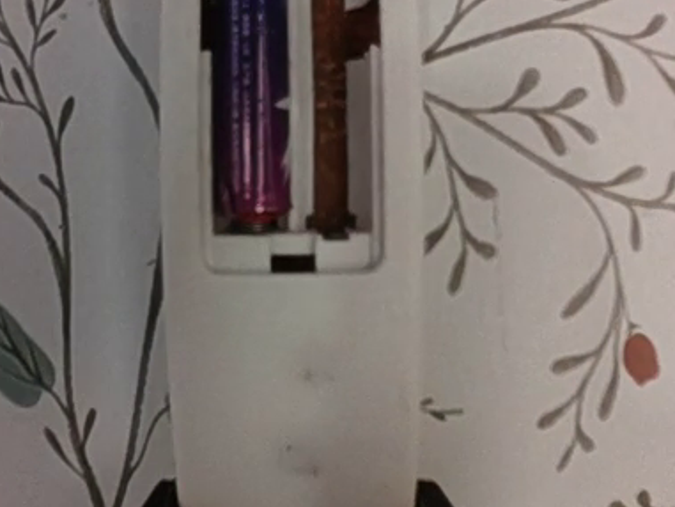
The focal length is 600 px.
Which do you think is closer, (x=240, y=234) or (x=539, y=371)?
(x=240, y=234)

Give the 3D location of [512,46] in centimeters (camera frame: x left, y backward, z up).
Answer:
(-3.0, -9.6, 3.5)

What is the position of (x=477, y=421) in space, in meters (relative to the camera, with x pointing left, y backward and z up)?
(-0.025, -0.103, -0.030)

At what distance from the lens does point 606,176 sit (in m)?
0.098

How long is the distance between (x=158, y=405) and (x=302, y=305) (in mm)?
41

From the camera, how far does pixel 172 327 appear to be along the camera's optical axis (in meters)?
0.078

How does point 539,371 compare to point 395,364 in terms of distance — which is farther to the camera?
point 539,371

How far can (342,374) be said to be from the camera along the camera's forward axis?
0.263 feet

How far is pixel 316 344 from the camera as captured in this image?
7.9 centimetres

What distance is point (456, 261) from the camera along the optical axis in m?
0.100

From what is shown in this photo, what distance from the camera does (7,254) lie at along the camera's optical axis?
3.91 inches

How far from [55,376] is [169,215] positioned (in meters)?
0.048

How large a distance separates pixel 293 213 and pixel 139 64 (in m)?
0.041

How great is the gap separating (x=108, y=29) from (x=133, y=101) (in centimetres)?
1.4

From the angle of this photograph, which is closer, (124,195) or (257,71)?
(257,71)

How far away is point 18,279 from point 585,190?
102mm

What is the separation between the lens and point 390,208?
0.079m

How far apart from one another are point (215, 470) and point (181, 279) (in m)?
0.028

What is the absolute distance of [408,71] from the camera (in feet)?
0.256

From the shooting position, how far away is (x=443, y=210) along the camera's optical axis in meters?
0.099

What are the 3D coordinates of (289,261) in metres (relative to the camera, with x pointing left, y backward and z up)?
(0.006, -0.080, -0.001)
